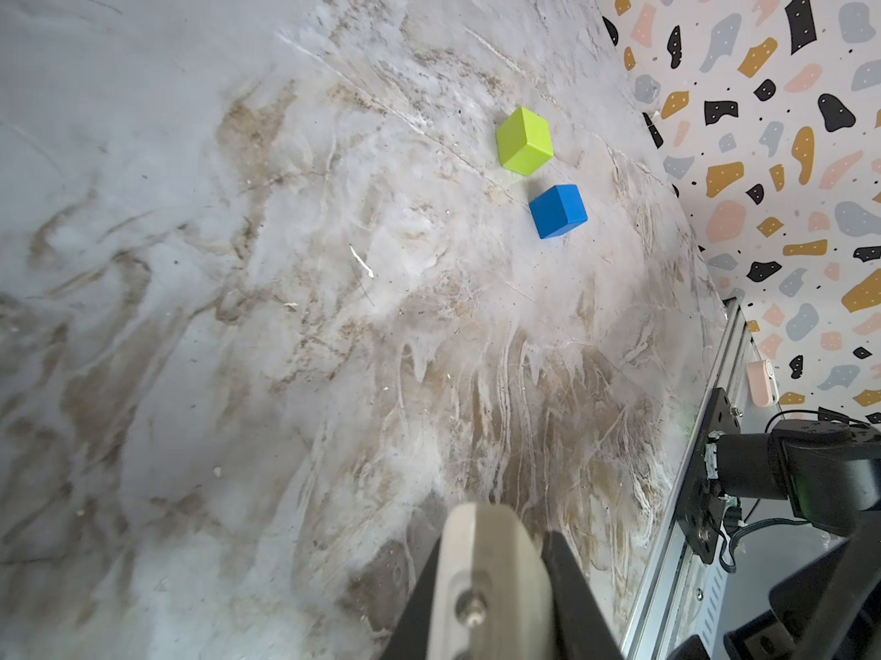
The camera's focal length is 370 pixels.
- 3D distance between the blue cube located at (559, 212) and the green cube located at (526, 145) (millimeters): 51
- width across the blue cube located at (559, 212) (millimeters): 40
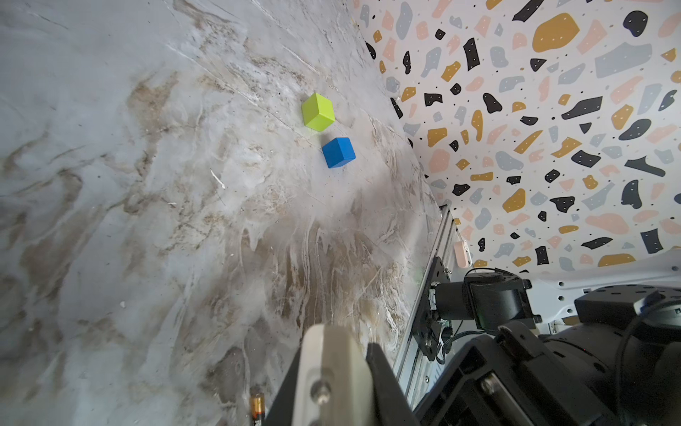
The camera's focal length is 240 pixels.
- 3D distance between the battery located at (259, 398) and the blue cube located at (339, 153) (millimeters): 261
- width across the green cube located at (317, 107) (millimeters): 40
